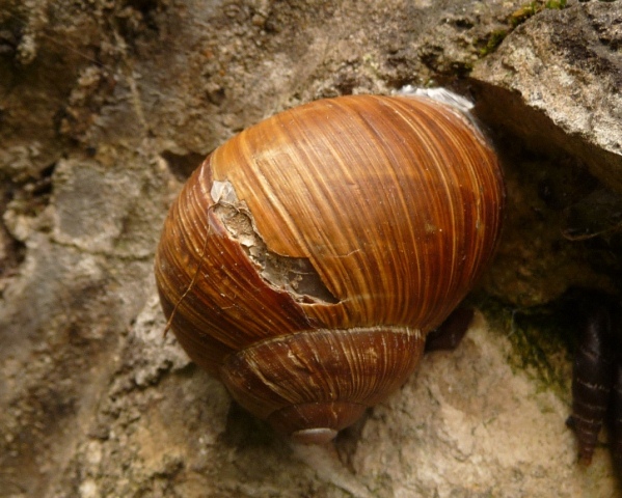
| breadth of the snail shell located at (x=327, y=254) (cm) | 4.0 |
| depth of the snail shell located at (x=327, y=254) (cm) | 8.9 |
